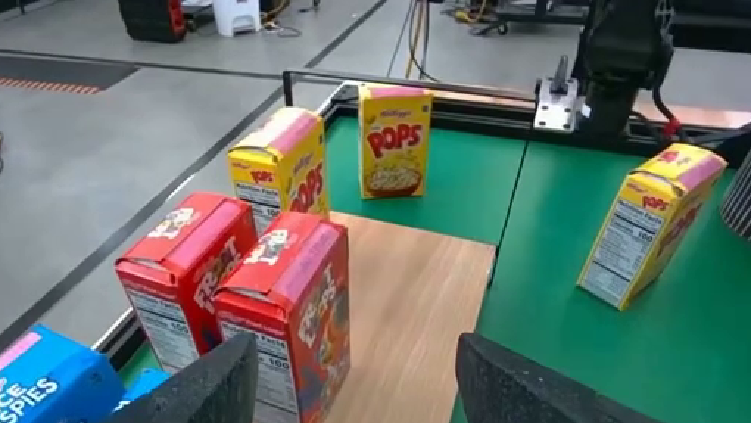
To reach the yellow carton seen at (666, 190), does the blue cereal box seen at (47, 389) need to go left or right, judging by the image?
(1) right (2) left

1

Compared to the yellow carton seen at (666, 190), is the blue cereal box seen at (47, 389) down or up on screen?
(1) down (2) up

1

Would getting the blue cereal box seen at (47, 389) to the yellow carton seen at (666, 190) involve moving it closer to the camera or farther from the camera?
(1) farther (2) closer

1

